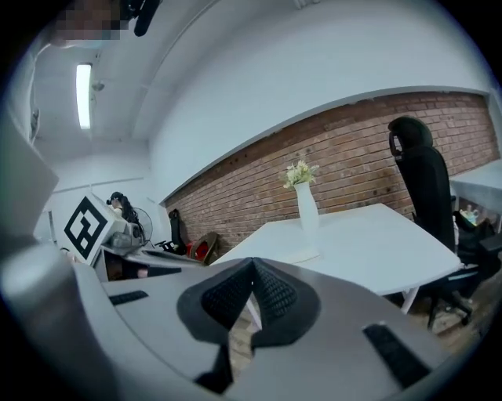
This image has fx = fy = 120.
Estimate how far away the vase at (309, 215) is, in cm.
58.1
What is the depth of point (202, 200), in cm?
160.5
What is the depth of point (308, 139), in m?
0.791
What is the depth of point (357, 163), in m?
0.641
